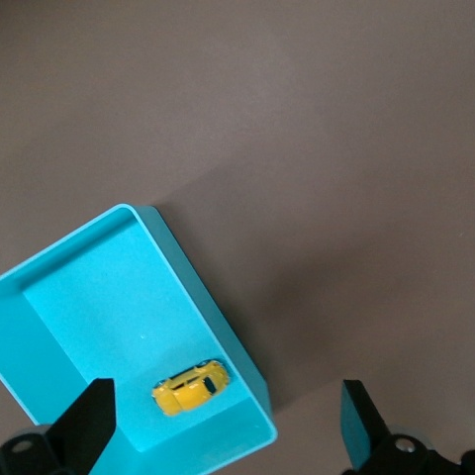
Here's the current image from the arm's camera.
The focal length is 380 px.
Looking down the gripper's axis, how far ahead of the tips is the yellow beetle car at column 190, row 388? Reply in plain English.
Depth-wise, along the approach, the yellow beetle car at column 190, row 388 lies in front of the fingers by 31.9 centimetres.
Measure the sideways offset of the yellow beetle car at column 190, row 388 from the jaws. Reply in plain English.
For the fingers to line up with the yellow beetle car at column 190, row 388, the hand should shift 7.3 centimetres to the left.
